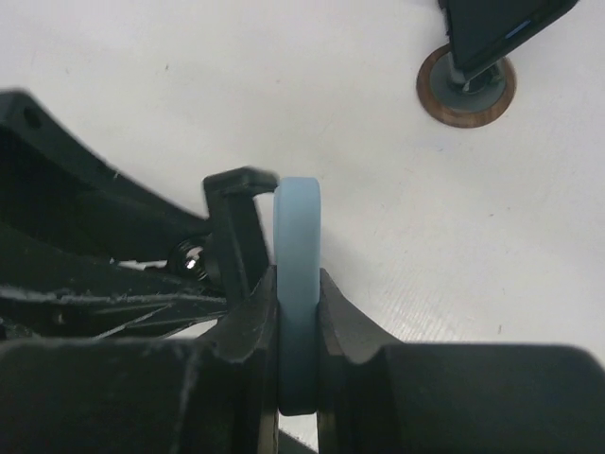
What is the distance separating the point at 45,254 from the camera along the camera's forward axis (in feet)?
0.383

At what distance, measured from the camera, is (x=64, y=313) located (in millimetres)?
138

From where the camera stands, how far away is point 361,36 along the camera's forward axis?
394 millimetres

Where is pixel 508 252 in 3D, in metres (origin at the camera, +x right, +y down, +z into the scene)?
(0.183, 0.018, 0.328)

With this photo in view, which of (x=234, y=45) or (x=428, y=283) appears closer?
(x=428, y=283)

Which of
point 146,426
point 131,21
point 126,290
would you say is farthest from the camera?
point 131,21

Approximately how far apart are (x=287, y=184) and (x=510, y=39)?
25.5 centimetres

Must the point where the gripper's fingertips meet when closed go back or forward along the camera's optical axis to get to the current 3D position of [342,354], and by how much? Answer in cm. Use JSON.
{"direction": "back", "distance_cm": 8.3}

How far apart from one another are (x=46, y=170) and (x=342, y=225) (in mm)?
260

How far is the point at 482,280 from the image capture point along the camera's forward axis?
1.072ft

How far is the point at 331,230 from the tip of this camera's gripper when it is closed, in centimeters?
20.9

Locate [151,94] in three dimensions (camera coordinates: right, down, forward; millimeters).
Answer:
(-173, -157, 418)

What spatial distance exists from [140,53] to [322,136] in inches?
9.74

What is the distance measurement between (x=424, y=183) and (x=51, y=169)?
30.4 centimetres

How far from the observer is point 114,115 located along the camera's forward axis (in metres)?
0.420

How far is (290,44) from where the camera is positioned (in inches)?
15.93

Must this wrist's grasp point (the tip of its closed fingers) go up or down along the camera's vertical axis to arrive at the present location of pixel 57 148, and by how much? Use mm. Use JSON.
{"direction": "up", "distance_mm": 47}

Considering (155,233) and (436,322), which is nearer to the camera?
(155,233)

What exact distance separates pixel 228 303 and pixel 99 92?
0.392 metres

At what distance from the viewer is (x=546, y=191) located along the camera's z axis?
33.4cm

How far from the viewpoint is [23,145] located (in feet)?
0.398

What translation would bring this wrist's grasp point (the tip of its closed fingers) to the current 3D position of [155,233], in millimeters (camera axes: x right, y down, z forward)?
(-63, -17, 11)

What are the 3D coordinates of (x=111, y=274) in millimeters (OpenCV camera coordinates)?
(-71, 16, 135)

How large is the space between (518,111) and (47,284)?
1.303ft

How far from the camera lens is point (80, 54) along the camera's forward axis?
0.445 meters

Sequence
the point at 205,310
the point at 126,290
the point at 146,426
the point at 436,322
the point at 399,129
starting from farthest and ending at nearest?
the point at 399,129, the point at 436,322, the point at 205,310, the point at 126,290, the point at 146,426

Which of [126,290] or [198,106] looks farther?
[198,106]
